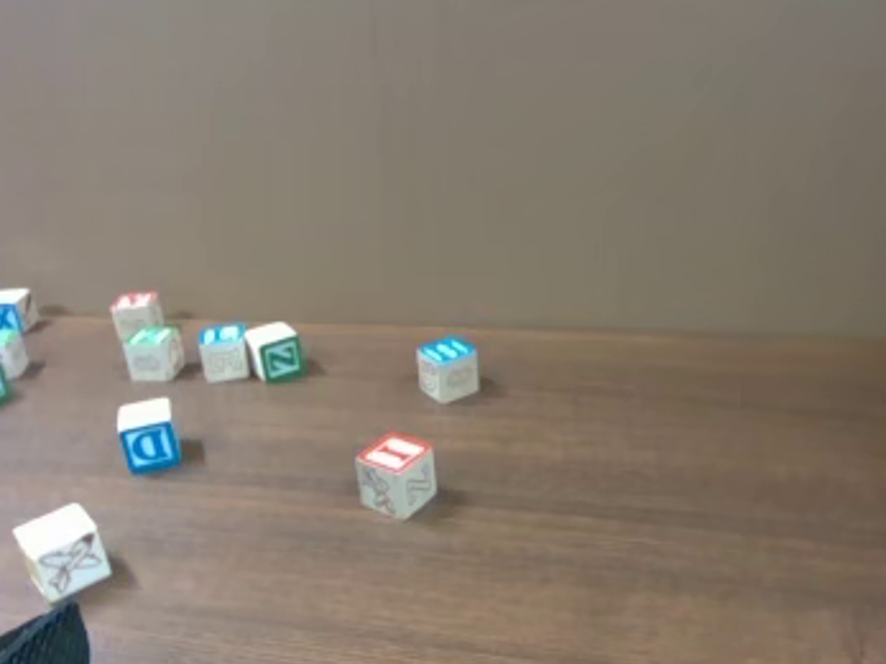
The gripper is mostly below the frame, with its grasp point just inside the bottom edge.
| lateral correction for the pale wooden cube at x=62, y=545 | Left by 19.5 centimeters |
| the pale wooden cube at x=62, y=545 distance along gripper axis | 23.1 centimeters |
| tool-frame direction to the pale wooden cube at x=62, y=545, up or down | Down |
